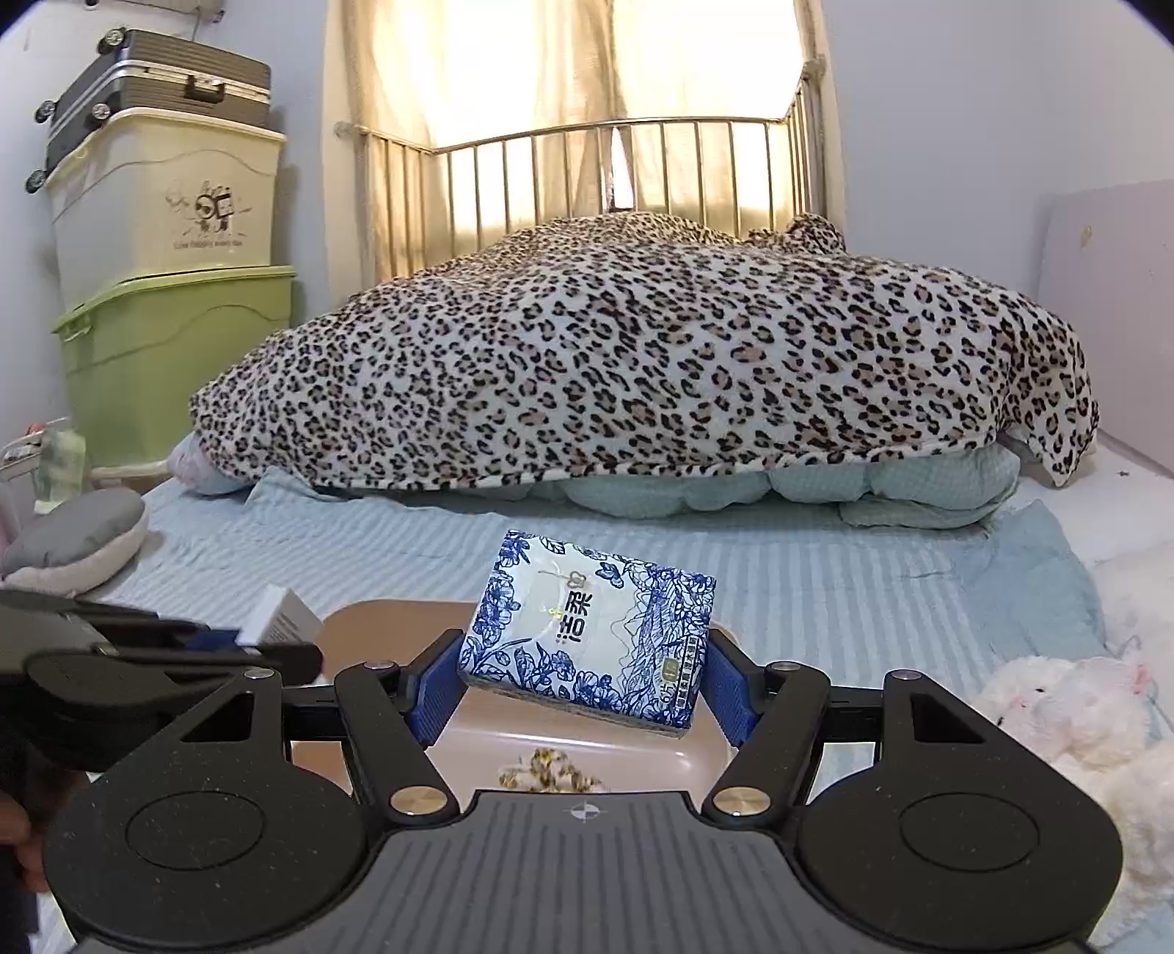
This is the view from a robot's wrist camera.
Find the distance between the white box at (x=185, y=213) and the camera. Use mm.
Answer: 896 mm
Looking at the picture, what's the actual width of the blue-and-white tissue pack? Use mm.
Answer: 55 mm
